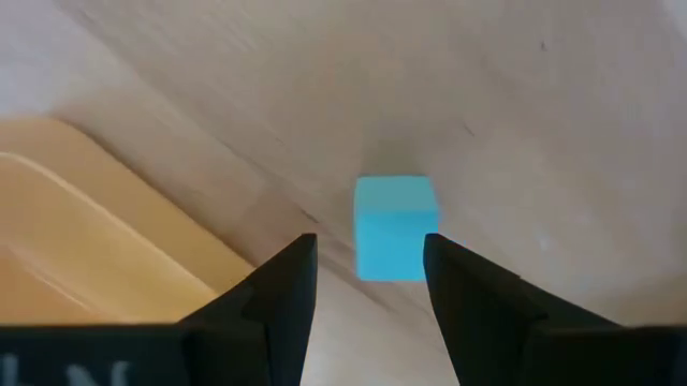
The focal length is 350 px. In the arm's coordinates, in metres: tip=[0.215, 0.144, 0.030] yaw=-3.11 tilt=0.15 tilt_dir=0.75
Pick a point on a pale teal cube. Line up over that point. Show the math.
Pale teal cube: pixel (395, 227)
Where the gripper would land: (376, 235)
Error right in the picture: about 0.006 m
Error up in the picture: about 0.003 m
Picture right, in the arm's axes = (cos(yaw), sin(yaw)) = (cos(-3.11), sin(-3.11)) = (-1.000, -0.032)
Picture up, in the arm's axes = (-sin(yaw), cos(yaw)) = (0.032, -1.000)
Move = error right * picture right + error up * picture up = 0.006 * (-1.000, -0.032) + 0.003 * (0.032, -1.000) = (-0.006, -0.003) m
Target = tip + move = (0.215, 0.144) + (-0.006, -0.003) = (0.209, 0.141) m
Distance to move = sqrt((-0.006)^2 + (-0.003)^2) = 0.007 m
Lined up to begin with (within 0.02 m)? 0.007 < 0.02, so yes
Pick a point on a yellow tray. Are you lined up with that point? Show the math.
Yellow tray: pixel (97, 247)
Where the gripper would land: (376, 235)
Error right in the picture: about -0.134 m
Error up in the picture: about -0.035 m
Picture right, in the arm's axes = (cos(yaw), sin(yaw)) = (cos(-3.11), sin(-3.11)) = (-1.000, -0.032)
Picture up, in the arm's axes = (-sin(yaw), cos(yaw)) = (0.032, -1.000)
Move = error right * picture right + error up * picture up = -0.134 * (-1.000, -0.032) + (-0.035) * (0.032, -1.000) = (0.133, 0.039) m
Target = tip + move = (0.215, 0.144) + (0.133, 0.039) = (0.348, 0.183) m
Distance to move = sqrt(0.133^2 + 0.039^2) = 0.139 m
Lined up (within 0.02 m)? 0.139 >= 0.02, so no
